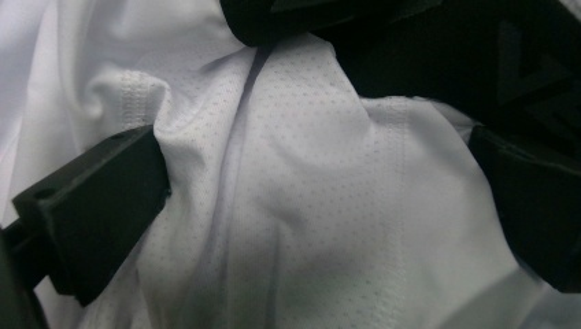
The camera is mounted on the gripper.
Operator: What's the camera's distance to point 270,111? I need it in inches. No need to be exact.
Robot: 3 in, roughly.
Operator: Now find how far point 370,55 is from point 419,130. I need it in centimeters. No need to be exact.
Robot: Straight line: 2 cm.
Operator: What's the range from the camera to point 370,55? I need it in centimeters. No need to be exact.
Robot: Around 7 cm.
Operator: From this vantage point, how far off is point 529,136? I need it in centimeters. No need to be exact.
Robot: 7 cm or so.
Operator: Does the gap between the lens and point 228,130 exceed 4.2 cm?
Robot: yes
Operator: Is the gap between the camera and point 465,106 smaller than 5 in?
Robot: yes
